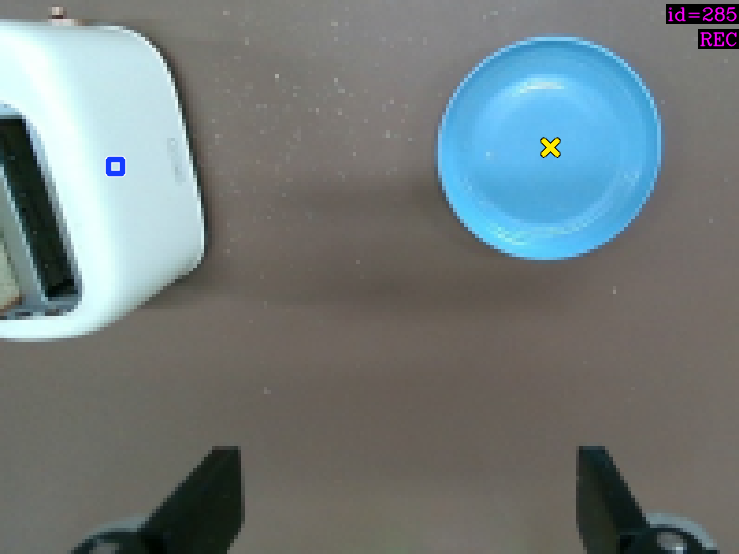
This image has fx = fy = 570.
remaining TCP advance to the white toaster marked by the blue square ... 0.25 metres
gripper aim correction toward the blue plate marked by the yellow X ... 0.10 metres to the right, 0.12 metres up
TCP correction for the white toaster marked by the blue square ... 0.23 metres to the left, 0.10 metres up
